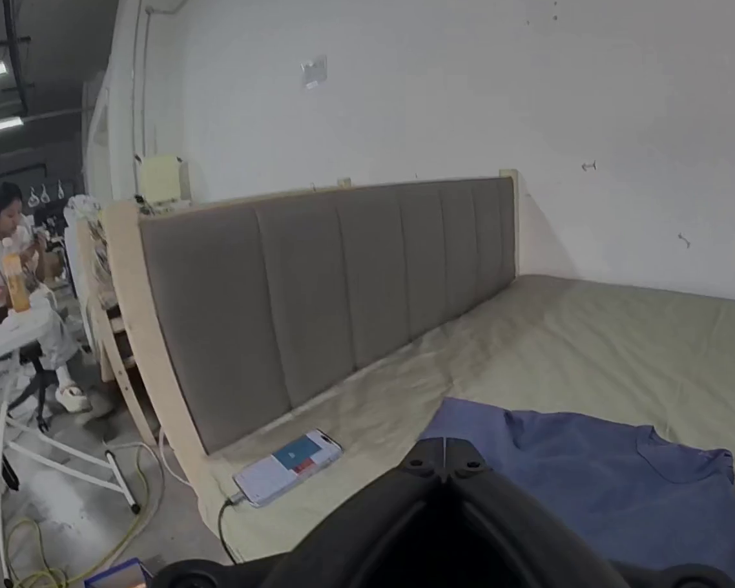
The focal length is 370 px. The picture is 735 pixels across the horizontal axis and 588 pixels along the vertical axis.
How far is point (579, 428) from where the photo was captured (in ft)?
1.381

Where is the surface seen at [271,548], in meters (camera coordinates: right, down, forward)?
(-0.121, 0.281, 0.345)

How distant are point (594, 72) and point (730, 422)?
1.088 m

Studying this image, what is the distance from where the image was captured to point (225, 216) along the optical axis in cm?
48.5

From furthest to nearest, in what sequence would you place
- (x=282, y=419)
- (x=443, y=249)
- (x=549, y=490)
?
(x=443, y=249)
(x=282, y=419)
(x=549, y=490)

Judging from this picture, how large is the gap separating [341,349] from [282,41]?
6.725ft

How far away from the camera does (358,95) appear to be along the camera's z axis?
5.192 ft

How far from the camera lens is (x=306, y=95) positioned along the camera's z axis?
1820 millimetres

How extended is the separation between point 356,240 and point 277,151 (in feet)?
5.667

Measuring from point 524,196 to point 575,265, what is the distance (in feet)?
1.011

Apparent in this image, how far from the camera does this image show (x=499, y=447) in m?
0.442

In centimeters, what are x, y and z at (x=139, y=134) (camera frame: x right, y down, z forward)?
(-243.9, -156.7, 317.5)

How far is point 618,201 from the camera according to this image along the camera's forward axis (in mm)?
956

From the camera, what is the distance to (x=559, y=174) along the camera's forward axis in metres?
1.073

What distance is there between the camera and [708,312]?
2.237ft

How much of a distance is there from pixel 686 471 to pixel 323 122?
6.451ft

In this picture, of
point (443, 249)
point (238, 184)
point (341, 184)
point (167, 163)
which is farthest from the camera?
point (167, 163)

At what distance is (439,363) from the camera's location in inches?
27.53

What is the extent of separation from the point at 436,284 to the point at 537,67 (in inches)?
34.13

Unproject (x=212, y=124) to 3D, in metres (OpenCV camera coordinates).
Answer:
(-1.298, -1.312, 2.619)

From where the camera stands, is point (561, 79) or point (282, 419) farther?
point (561, 79)

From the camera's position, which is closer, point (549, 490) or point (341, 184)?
point (549, 490)

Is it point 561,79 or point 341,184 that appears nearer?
point 561,79
